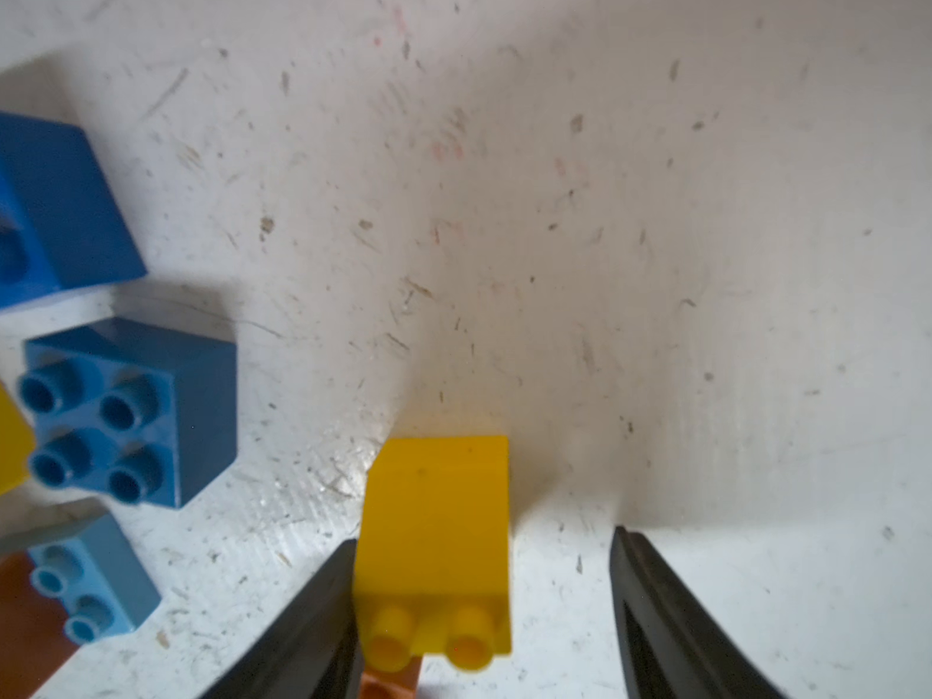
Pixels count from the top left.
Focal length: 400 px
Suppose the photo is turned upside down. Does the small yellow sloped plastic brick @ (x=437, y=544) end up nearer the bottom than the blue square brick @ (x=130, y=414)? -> no
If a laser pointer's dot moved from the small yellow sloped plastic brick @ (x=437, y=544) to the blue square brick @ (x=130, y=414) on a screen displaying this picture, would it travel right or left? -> left
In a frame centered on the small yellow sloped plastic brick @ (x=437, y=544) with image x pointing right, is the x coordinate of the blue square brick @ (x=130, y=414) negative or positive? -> negative
